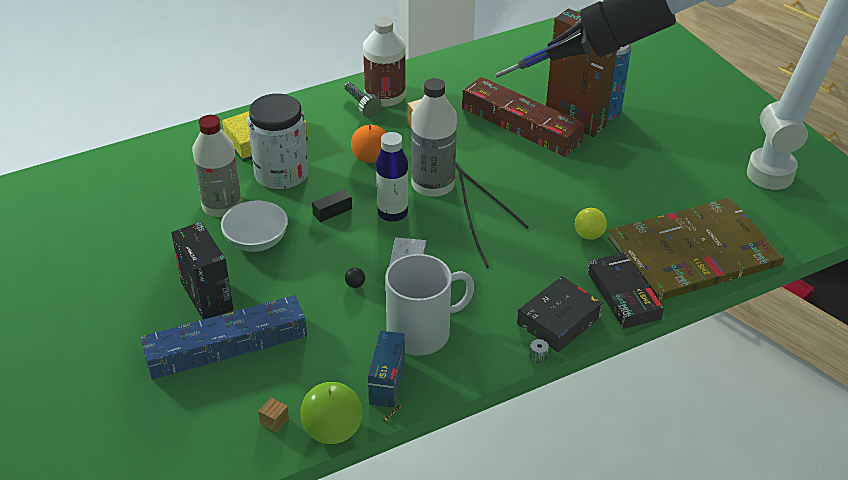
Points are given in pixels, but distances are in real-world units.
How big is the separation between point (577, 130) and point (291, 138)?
45.2 cm

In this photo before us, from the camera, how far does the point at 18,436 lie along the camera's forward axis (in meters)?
1.375

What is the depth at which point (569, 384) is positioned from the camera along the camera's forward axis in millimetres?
2480

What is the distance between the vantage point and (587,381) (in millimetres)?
2486

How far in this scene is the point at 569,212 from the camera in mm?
1685

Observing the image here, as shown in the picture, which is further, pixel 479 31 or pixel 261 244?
pixel 479 31

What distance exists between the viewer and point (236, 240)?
1625mm

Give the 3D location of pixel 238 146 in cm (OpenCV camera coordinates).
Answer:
(-28.8, -14.5, 175.7)

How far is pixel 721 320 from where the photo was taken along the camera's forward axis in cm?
262.4

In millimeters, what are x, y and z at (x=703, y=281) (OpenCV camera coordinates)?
(386, 57, 1560)

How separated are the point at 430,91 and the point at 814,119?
47.59 inches

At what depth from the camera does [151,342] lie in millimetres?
1439

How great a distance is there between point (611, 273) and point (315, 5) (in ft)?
7.571

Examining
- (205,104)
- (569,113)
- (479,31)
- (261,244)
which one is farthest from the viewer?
(479,31)

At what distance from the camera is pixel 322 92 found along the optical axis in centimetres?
190.7

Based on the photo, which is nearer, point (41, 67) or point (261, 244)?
point (261, 244)

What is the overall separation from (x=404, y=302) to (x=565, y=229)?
349 millimetres
